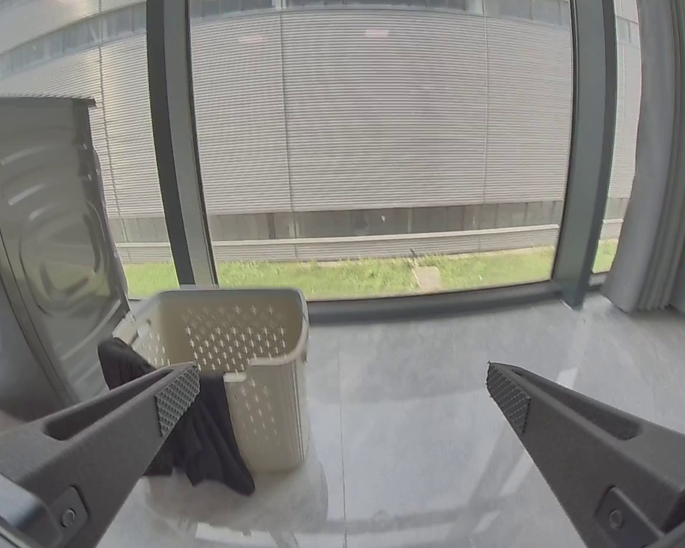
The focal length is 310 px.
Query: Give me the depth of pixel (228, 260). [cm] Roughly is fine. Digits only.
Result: 113
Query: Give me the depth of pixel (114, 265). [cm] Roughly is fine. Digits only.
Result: 80
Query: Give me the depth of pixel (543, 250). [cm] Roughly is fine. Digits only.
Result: 120
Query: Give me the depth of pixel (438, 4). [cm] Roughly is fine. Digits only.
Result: 74
